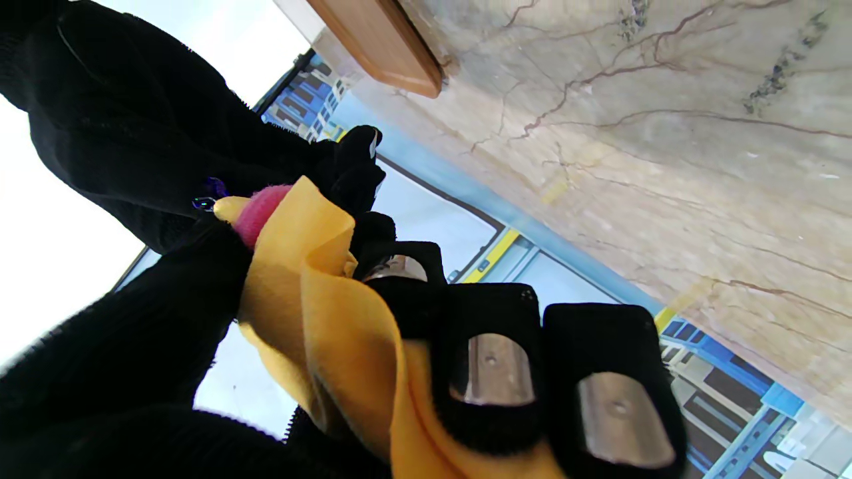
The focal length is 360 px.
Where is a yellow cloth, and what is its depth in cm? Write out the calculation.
Pixel: (317, 324)
Edges: (319, 426), (417, 340)
Size in pixels = sqrt((417 - 319)**2 + (426 - 340)**2) = 130 px
Real size ~ 2.8 cm
Distance = focal length * real size / size in pixels = 360 * 2.8 / 130 = 7.8 cm
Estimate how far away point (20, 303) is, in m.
1.033
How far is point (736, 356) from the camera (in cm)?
35.3
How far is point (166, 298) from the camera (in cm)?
6.5
